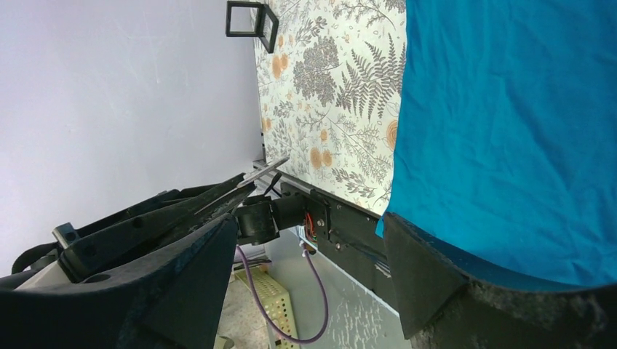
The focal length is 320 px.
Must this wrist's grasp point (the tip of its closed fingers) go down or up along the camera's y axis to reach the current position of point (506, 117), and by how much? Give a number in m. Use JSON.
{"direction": "up", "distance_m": 0.069}

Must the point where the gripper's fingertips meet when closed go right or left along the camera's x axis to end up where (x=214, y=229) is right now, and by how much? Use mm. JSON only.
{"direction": "left", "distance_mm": 35}

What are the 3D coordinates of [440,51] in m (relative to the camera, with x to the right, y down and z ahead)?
(0.126, -0.124, 0.304)

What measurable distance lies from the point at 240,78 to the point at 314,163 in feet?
1.303

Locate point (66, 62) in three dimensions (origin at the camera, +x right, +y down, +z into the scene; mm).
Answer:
(-512, -243, 650)

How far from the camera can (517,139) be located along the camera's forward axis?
0.843 feet

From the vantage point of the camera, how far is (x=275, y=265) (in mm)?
905

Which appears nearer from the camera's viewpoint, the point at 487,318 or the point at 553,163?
the point at 487,318

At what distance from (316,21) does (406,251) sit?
0.460m

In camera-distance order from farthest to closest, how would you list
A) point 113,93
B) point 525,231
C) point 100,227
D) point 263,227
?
point 113,93, point 263,227, point 525,231, point 100,227

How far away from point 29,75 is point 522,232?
2.846ft

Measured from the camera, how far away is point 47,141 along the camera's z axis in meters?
0.663

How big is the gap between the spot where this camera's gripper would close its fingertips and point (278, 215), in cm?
45.1

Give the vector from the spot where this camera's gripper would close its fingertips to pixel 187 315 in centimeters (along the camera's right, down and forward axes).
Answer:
(-3.5, 2.1, -5.9)

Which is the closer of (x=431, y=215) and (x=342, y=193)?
(x=431, y=215)

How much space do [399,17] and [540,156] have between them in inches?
8.06

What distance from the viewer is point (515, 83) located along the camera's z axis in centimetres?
25.1

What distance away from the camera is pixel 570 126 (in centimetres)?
22.4

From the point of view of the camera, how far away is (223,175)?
34.20 inches

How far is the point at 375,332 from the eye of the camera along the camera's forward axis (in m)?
0.502

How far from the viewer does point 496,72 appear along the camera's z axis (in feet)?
0.859

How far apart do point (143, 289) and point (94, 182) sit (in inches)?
31.62

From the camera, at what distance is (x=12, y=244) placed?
26.47 inches

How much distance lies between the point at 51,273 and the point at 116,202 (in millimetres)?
638

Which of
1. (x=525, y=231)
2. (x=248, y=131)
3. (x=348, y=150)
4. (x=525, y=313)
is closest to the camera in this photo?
(x=525, y=313)

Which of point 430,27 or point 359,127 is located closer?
point 430,27

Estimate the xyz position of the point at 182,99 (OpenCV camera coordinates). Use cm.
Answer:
(-32.0, -19.5, 77.5)
